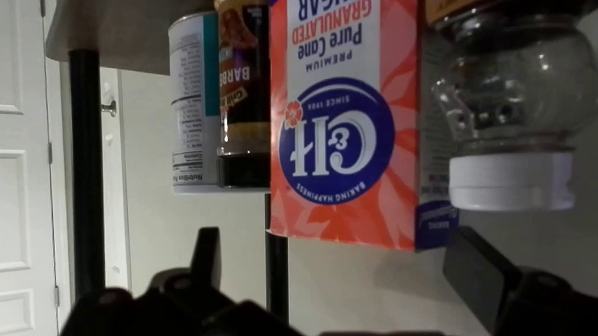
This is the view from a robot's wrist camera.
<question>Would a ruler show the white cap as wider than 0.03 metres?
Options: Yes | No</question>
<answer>No</answer>
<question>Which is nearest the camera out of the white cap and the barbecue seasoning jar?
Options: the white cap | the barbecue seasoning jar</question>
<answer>the white cap</answer>
